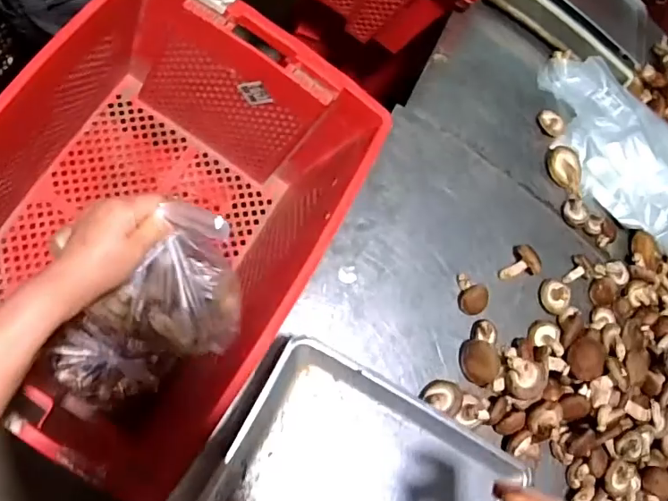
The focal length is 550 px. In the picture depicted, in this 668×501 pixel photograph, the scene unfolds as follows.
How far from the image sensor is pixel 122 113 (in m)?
0.924

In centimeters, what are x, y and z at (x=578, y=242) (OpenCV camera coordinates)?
(41.3, -2.5, 85.1)

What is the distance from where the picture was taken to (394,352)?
71.0 centimetres

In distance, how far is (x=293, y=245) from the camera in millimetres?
770

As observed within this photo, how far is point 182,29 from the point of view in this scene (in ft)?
2.510

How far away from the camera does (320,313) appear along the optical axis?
698 millimetres

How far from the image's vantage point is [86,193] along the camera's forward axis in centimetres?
88.0

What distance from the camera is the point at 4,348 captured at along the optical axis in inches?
13.37

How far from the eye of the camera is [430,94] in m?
0.862

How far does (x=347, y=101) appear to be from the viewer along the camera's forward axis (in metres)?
0.772
